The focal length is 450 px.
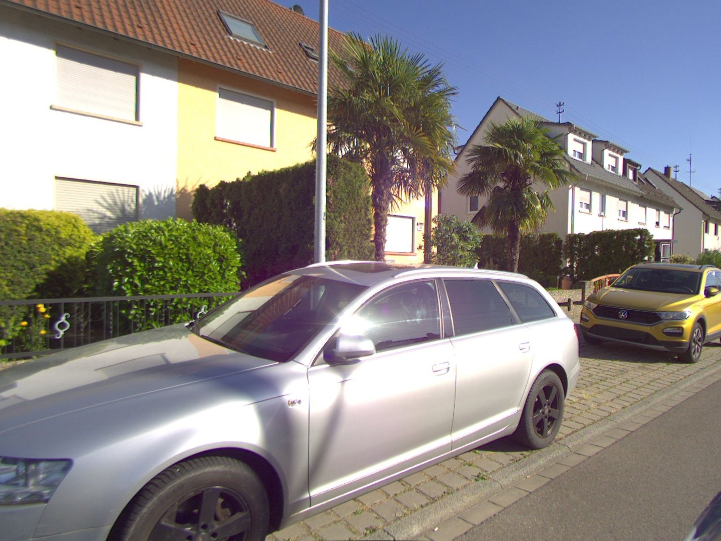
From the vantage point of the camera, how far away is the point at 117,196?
34.1ft

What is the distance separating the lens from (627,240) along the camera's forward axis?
15.8m

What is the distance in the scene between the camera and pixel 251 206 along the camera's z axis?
325 inches

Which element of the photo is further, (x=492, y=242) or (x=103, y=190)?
(x=492, y=242)

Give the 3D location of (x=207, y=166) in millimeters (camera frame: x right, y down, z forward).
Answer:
(-3894, -2551, 11530)

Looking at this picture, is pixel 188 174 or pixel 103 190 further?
pixel 188 174

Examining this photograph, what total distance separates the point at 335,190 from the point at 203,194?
15.8 ft

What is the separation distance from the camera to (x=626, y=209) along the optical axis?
29.0 metres

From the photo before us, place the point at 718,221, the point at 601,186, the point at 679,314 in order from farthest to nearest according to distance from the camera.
the point at 718,221 → the point at 601,186 → the point at 679,314

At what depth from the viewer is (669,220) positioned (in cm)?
3416

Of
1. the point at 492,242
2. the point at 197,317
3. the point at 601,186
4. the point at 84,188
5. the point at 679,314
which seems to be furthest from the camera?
the point at 601,186

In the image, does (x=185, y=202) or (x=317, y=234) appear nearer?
(x=317, y=234)

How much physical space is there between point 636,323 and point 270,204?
632cm

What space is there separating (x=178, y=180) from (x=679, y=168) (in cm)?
6024

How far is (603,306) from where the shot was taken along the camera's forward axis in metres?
7.61

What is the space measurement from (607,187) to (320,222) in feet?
84.0

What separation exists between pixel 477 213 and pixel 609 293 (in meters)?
5.78

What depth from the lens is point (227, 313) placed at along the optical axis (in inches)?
122

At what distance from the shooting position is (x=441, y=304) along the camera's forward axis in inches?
125

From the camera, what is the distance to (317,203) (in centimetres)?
631

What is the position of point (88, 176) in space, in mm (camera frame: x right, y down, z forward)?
(-5931, -1965, 9984)

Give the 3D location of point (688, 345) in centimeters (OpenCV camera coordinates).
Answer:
(511, 112, 677)

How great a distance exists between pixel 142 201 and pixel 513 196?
9.26 metres
